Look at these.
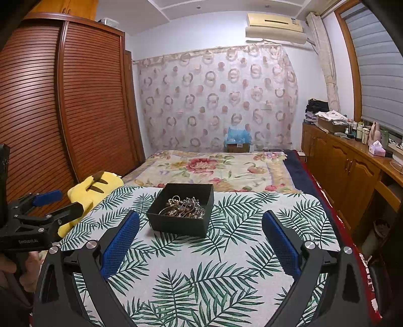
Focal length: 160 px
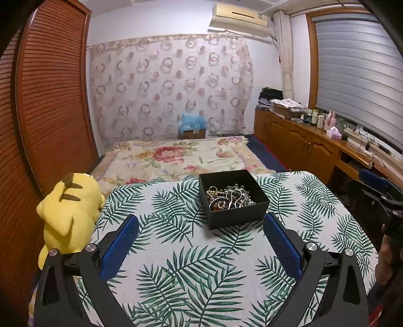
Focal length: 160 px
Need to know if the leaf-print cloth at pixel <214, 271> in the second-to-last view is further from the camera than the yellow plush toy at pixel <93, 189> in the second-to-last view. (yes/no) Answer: No.
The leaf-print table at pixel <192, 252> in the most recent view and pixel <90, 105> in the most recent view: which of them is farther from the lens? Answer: Pixel <90, 105> in the most recent view.
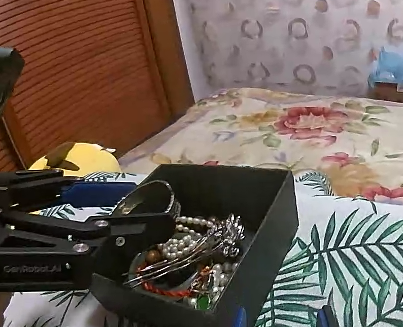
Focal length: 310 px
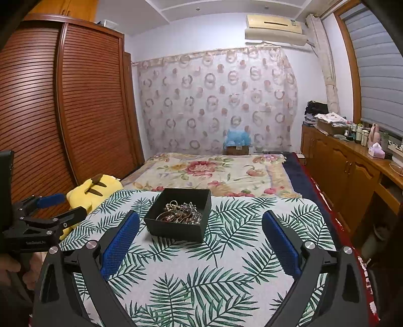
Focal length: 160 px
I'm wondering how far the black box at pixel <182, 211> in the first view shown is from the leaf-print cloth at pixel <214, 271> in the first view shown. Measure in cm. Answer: 16.9 centimeters.
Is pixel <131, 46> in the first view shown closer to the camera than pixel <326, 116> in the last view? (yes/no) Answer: No.
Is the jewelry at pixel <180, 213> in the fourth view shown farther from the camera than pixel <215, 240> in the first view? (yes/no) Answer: Yes.
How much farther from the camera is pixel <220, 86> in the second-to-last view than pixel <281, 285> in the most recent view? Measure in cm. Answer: 218.5 centimeters.
